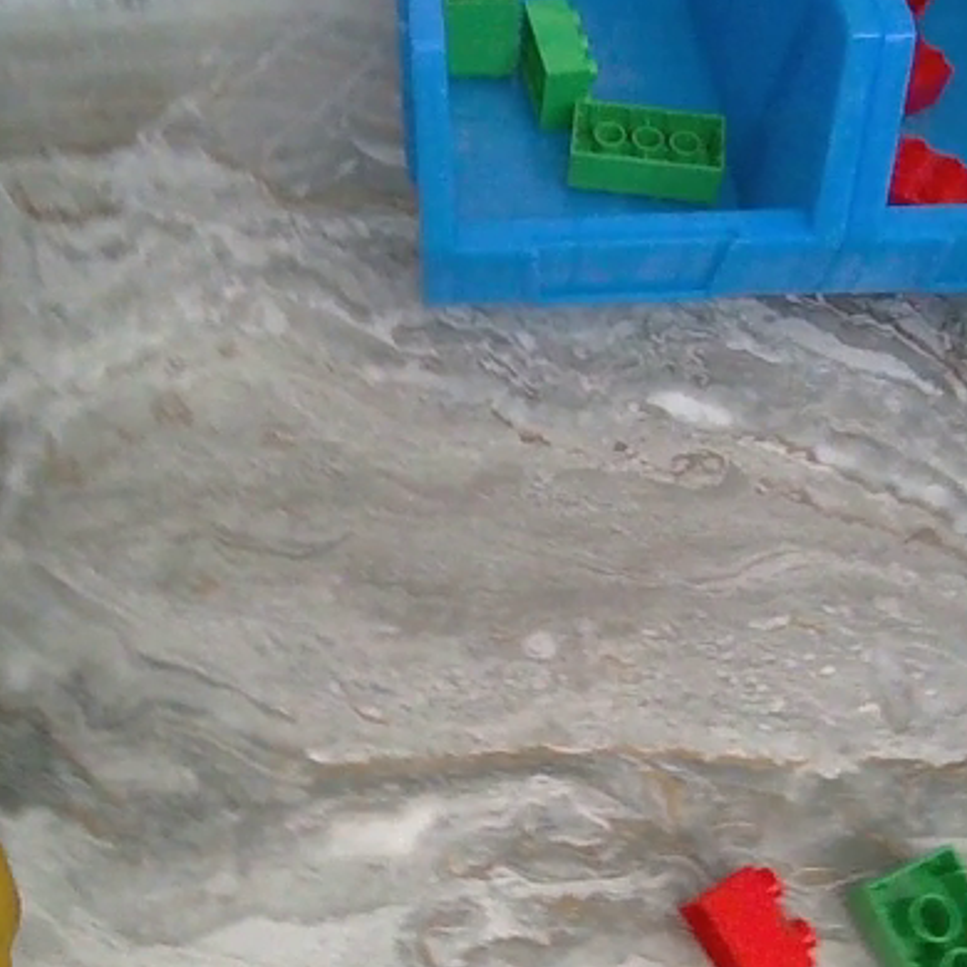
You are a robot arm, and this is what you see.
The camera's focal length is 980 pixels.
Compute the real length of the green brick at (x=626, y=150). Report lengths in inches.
2.6 inches
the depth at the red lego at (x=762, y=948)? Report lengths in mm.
269 millimeters
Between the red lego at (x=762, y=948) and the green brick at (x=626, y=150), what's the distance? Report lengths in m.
0.313 meters
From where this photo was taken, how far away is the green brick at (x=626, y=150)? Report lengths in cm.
41.3 centimeters
